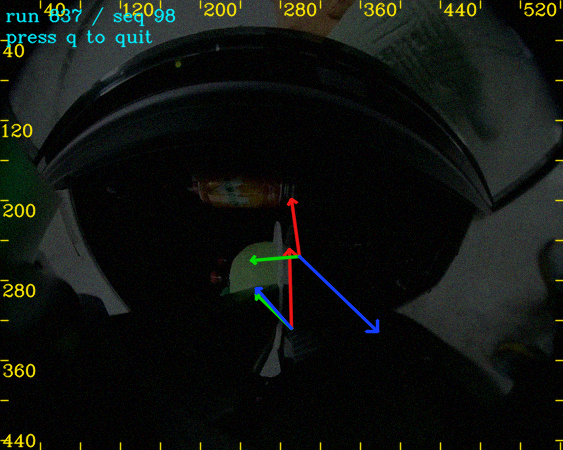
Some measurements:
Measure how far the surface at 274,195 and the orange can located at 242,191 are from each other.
About 4.1cm.

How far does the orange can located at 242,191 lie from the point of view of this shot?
About 16.3cm.

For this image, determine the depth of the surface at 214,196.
About 16.3cm.

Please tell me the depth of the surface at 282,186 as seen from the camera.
About 16.9cm.

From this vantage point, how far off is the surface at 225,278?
About 29.8cm.

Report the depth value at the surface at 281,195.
About 17.4cm.

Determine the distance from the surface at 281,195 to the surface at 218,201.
About 8.7cm.

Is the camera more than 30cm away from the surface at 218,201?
Nope.

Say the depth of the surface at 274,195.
About 17.2cm.

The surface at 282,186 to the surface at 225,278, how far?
About 26.6cm.

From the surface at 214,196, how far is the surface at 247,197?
About 4.5cm.

